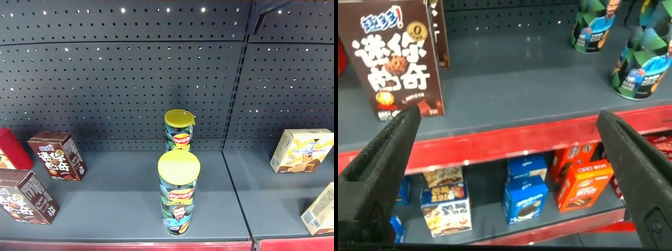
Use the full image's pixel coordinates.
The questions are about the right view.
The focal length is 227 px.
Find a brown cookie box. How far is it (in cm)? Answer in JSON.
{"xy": [393, 59], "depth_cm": 25.6}
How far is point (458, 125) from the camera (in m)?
0.31
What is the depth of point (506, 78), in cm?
39.3
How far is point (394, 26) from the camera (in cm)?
23.2
